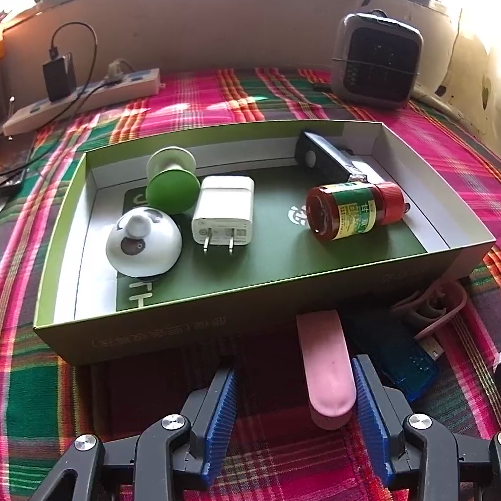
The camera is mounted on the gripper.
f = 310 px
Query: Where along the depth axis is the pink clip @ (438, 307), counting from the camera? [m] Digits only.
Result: 0.150
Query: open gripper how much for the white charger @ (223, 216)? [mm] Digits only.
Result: 32
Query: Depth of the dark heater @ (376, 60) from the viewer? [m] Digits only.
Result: 0.301
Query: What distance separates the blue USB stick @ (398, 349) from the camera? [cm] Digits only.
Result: 12.8
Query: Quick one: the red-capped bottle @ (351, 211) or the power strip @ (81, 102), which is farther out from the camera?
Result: power strip
